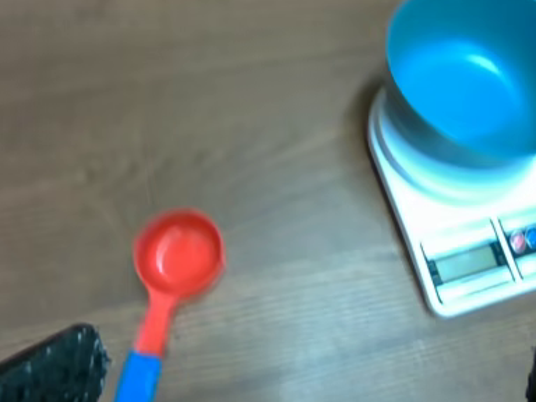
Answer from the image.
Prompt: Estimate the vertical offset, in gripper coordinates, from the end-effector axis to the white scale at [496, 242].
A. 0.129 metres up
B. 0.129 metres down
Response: B.

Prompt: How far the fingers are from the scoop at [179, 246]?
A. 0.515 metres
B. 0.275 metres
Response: B.

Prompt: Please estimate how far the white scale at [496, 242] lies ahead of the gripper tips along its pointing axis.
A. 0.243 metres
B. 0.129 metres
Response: A.

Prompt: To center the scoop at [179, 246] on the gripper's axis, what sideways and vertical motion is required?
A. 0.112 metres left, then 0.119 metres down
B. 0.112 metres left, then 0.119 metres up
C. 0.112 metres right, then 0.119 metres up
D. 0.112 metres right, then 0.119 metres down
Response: A.

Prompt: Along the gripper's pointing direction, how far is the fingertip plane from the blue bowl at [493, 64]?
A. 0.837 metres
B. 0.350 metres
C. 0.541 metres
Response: B.

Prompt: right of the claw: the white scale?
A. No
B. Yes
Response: B.

